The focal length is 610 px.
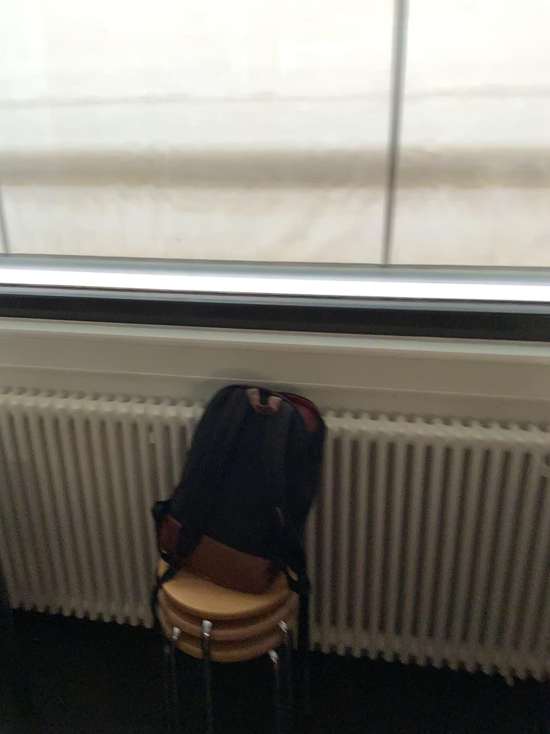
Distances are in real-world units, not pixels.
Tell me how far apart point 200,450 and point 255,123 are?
0.89 metres

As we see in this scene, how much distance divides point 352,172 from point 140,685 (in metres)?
1.59

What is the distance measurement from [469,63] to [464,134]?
165 millimetres

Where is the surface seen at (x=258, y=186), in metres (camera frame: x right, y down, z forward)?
(-0.05, -0.49, 1.73)

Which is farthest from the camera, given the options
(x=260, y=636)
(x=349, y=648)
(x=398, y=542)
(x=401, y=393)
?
(x=349, y=648)

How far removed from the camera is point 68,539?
73.1 inches

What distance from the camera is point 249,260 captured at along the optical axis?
180 cm

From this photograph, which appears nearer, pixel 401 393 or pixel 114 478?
pixel 401 393

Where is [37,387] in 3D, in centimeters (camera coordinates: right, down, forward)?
(-70, 8, 181)

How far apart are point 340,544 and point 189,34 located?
4.76 ft

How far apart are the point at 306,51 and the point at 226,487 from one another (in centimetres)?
111

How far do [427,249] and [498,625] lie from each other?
3.51 feet

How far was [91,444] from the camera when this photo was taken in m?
1.71

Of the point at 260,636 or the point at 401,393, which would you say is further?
the point at 401,393

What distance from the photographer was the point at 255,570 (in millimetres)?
1374

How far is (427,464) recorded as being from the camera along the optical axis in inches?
62.7

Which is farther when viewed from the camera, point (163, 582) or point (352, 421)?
point (352, 421)

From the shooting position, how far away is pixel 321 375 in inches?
61.5

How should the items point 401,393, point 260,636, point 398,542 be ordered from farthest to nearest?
point 398,542 > point 401,393 > point 260,636

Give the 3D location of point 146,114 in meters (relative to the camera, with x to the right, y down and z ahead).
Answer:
(-0.36, -0.69, 1.72)

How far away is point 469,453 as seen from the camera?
1.55m

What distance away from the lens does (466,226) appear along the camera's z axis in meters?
1.66

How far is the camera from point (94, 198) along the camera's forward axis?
183 centimetres
